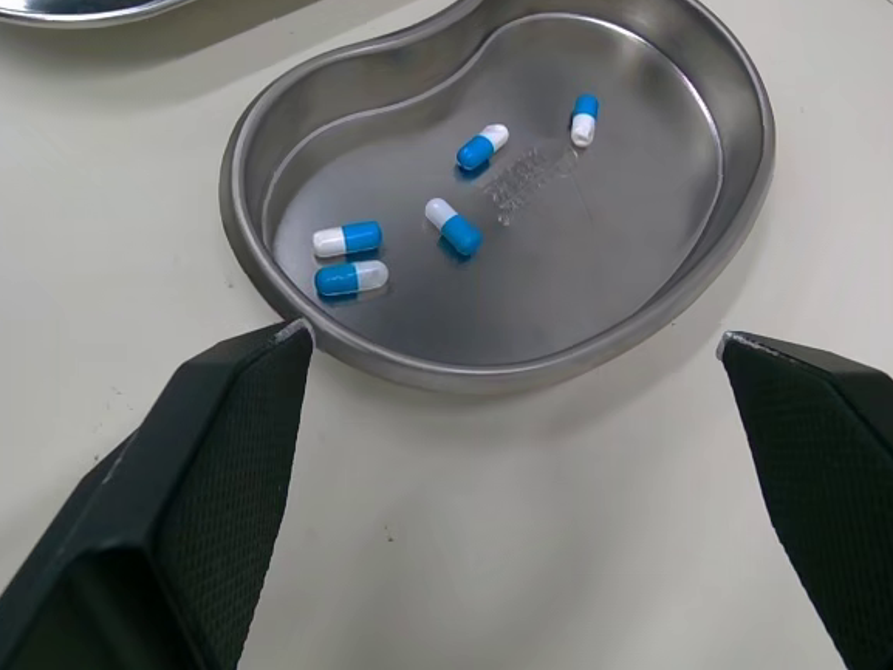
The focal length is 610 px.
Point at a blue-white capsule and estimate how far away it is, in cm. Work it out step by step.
Location: (344, 279)
Opposite edges: (316, 284), (387, 272)
Size in the image = sqrt((387 - 316)**2 + (284 - 272)**2) = 72 px
True size ~ 1.9 cm
Depth = focal length * true size / size in the image = 610 * 1.9 / 72 = 16.1 cm
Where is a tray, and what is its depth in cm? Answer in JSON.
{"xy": [609, 235], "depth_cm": 18.8}
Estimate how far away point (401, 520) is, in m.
0.140
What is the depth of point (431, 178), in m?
0.184
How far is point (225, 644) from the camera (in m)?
0.066
